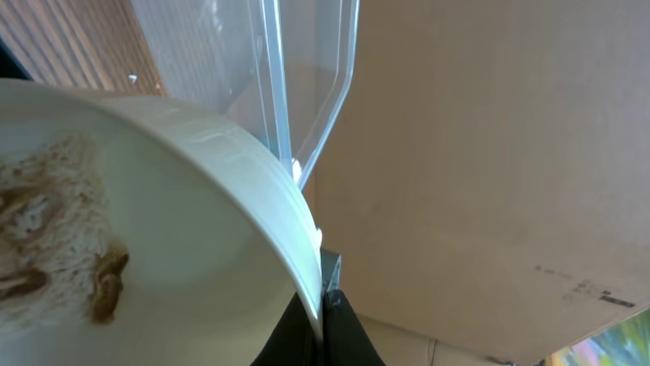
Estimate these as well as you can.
Checking: how far is the point at (x=555, y=0) from my camera right now? Give it in centimeters.
42.1 centimeters
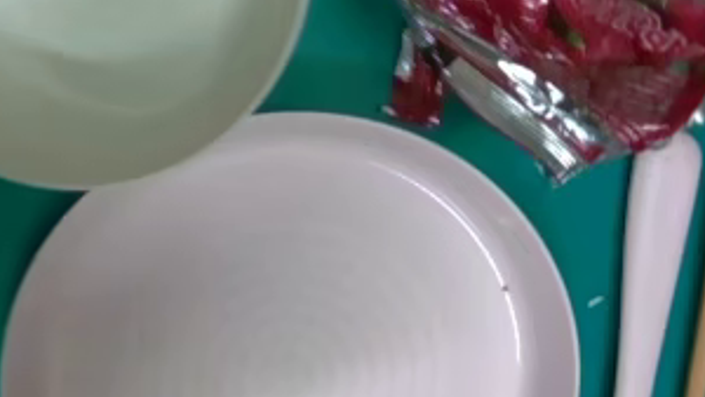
Checking: how far is the point at (x=614, y=97) from my camera right now? Give it in centimeters.
18.7 centimeters
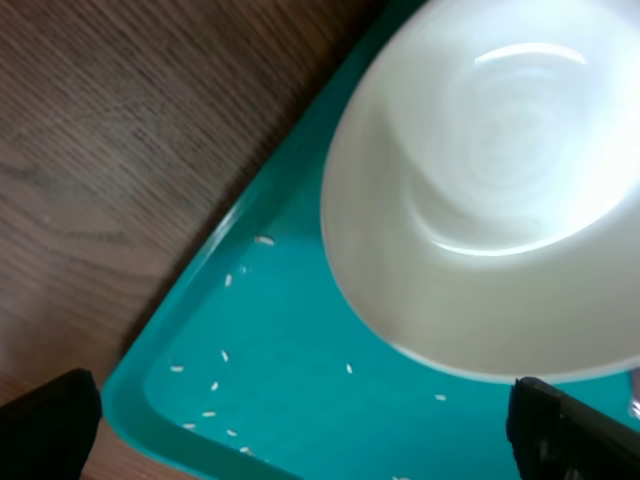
Checking: how far is the point at (x=132, y=68) from my camera right now? Give it in centimeters.
13.4 centimeters
